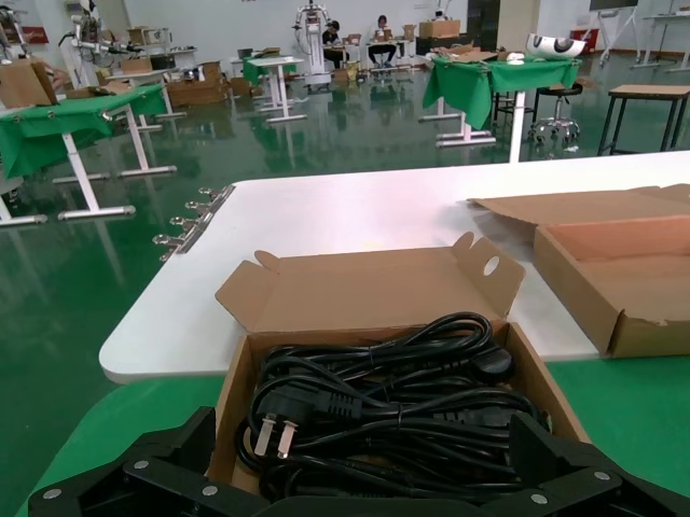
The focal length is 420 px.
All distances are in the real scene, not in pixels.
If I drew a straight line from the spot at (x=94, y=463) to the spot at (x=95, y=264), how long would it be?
2.30 m

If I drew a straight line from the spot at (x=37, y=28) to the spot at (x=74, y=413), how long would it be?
5.83 m

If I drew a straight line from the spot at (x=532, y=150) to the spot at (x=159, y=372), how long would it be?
3.55 m

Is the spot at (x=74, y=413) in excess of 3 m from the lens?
no

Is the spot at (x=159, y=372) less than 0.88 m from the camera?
yes

